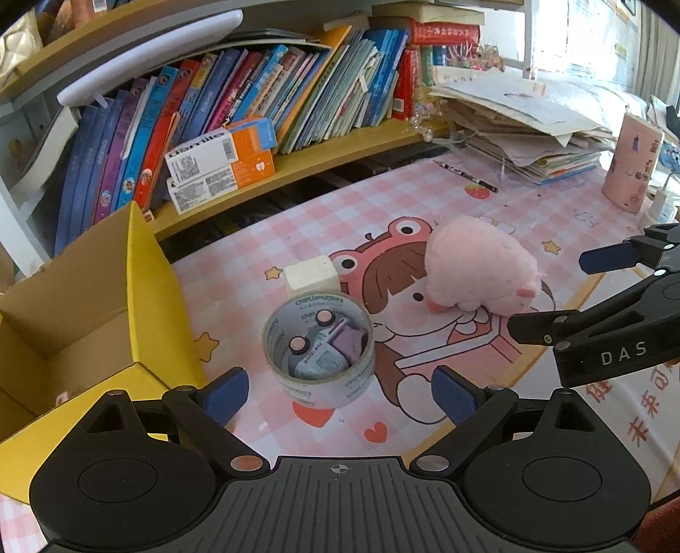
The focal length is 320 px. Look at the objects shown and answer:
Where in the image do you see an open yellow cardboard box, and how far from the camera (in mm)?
(140, 298), 176 mm

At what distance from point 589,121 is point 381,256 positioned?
0.465 m

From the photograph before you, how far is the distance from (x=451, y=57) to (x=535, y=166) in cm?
28.5

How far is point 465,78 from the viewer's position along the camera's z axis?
0.474 m

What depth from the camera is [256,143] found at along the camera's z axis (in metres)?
0.369

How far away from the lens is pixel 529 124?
0.931ft

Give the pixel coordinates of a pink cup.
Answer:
(633, 164)

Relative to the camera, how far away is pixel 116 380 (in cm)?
12.6

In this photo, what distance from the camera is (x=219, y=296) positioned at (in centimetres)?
32.1

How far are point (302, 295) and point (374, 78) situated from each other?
0.432 m

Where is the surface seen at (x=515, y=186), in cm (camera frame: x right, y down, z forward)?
(26.6, -16.3, 41.4)

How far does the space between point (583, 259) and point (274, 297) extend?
0.282 m

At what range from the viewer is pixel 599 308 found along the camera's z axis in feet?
0.353

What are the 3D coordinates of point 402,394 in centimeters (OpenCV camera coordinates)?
(4.7, 7.7, 23.1)

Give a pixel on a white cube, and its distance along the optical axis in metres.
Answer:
(310, 275), 0.254 metres

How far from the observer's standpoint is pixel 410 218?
1.240 feet

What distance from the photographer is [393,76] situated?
45.3 cm

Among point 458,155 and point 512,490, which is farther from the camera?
point 458,155

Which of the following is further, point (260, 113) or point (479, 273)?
point (260, 113)

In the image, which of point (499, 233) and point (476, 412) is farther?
point (499, 233)
